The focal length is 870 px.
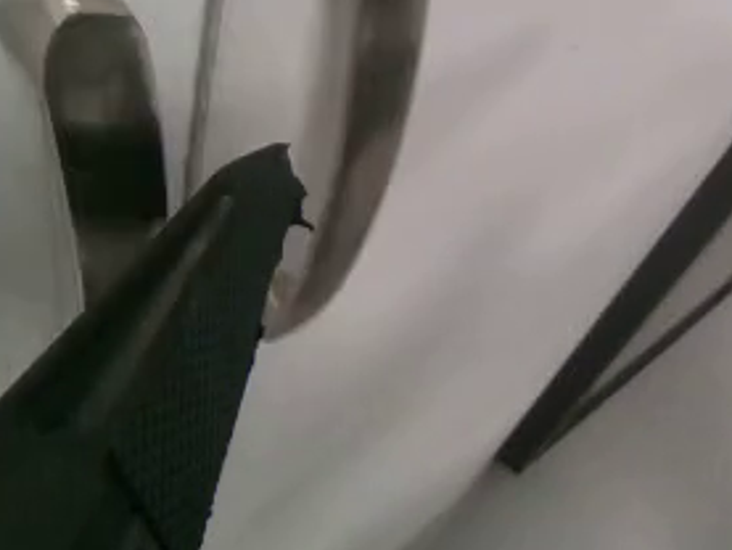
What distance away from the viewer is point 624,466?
77.6cm

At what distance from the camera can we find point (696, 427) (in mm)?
779

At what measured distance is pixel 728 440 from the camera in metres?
0.783

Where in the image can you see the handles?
(373, 91)

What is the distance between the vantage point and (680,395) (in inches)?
31.15

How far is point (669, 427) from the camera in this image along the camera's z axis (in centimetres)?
77.2

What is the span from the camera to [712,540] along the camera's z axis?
0.782 m
